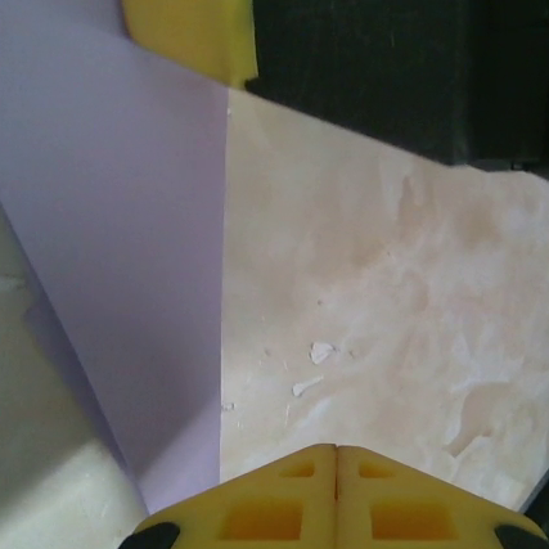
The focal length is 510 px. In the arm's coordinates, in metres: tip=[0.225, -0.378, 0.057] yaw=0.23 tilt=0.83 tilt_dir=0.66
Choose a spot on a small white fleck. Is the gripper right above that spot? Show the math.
Small white fleck: at (302, 386)
Spot straight below the gripper: (215, 410)
Gap right in the image ≈ 0.028 m
Gap up in the image ≈ 0.000 m
Image right, in the arm's axes = (cos(yaw), sin(yaw)) = (cos(0.23), sin(0.23)) = (0.974, 0.228)
Image up, in the arm's axes = (-sin(yaw), cos(yaw)) = (-0.228, 0.974)
Move = gap right × image right + gap up × image up = 0.028 × (0.974, 0.228) + 0.000 × (-0.228, 0.974) = (0.027, 0.006) m
New position = tip + move = (0.225, -0.378) + (0.027, 0.006) = (0.252, -0.372) m
Length of the move = √(0.027² + 0.006²) = 0.028 m
Lined up (within 0.02 m)? 0.028 ≥ 0.02, so no
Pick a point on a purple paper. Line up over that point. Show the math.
Purple paper: at (99, 138)
Spot straight below the gripper: (215, 410)
Gap right in the image ≈ -0.025 m
Gap up in the image ≈ 0.061 m
Image right, in the arm's axes = (cos(yaw), sin(yaw)) = (cos(0.23), sin(0.23)) = (0.974, 0.228)
Image up, in the arm's axes = (-sin(yaw), cos(yaw)) = (-0.228, 0.974)
Move = gap right × image right + gap up × image up = -0.025 × (0.974, 0.228) + 0.061 × (-0.228, 0.974) = (-0.038, 0.054) m
New position = tip + move = (0.225, -0.378) + (-0.038, 0.054) = (0.187, -0.324) m
Length of the move = √((-0.038)² + 0.054²) = 0.066 m
Lined up to begin with (within 0.02 m)? 0.066 ≥ 0.02, so no
